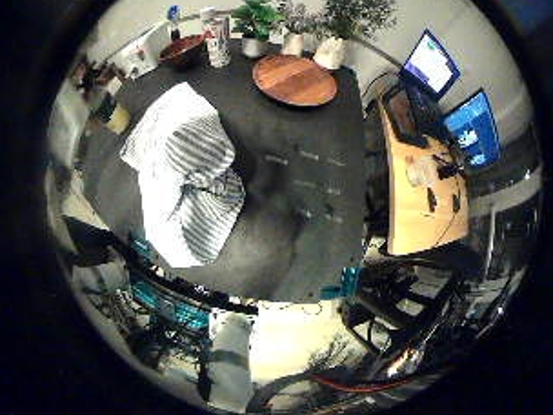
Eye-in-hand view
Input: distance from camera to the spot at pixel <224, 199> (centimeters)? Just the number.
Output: 24
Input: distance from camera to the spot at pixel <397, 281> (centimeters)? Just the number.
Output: 92
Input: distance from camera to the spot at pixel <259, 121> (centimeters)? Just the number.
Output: 30
